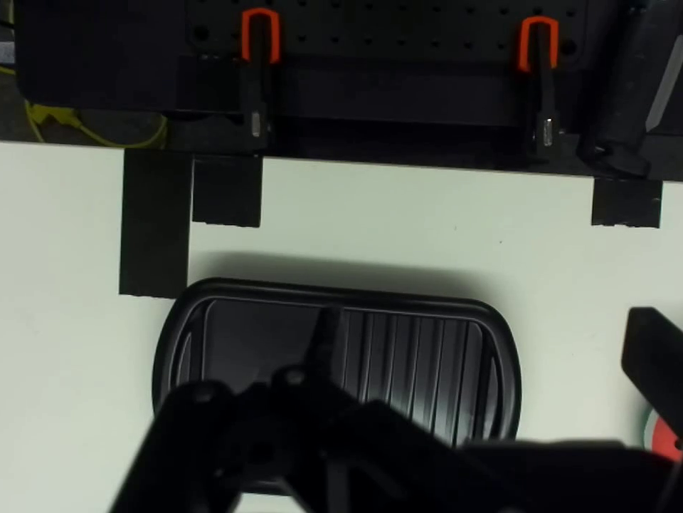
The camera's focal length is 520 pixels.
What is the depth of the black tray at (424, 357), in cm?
36.2
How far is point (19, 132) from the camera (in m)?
1.133
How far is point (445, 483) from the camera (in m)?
0.077
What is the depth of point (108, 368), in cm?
39.3
